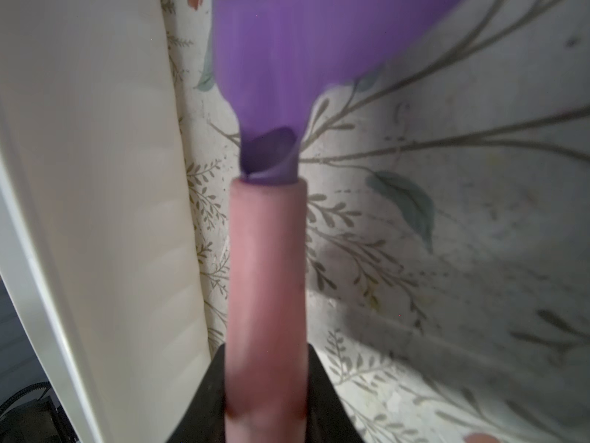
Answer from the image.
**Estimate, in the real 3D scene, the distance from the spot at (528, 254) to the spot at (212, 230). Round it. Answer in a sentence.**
The vector from the spot at (528, 254) to the spot at (212, 230) has a length of 5 inches.

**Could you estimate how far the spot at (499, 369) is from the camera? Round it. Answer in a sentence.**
Along the camera's viewing axis, the spot at (499, 369) is 3 inches out.

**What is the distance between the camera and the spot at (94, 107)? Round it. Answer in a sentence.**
The spot at (94, 107) appears at a camera distance of 3 inches.

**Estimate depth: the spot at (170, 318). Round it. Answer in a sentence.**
From the lens, the spot at (170, 318) is about 5 inches away.

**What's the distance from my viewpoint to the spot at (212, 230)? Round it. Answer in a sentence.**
The estimated depth of the spot at (212, 230) from the camera is 5 inches.

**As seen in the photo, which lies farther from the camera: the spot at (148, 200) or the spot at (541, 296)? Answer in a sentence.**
Between the spot at (541, 296) and the spot at (148, 200), the one that lies farther from the camera is the spot at (148, 200).

